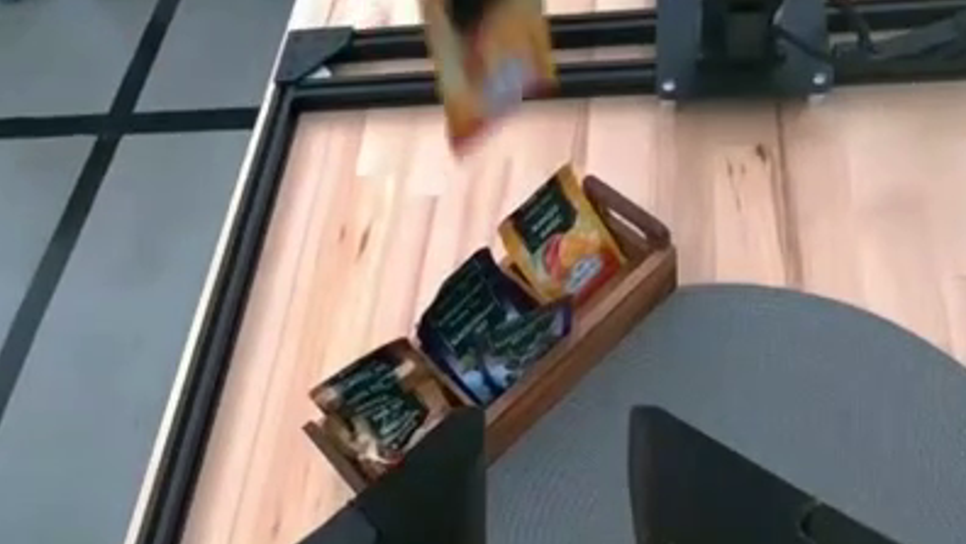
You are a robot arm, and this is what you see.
Is the wooden tray at (611, 313) to the right of the tool center point of the end effector? Reply YES or NO.
Answer: YES.
The wooden tray at (611, 313) doesn't move, so does the yellow packet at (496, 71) have to travel farther from the camera or closer to the camera to get to it?
Answer: farther
Gripper should approach the yellow packet. Up or down in the image?
Answer: up
Compared to the wooden tray at (611, 313), is the yellow packet down or up on screen?
Answer: up
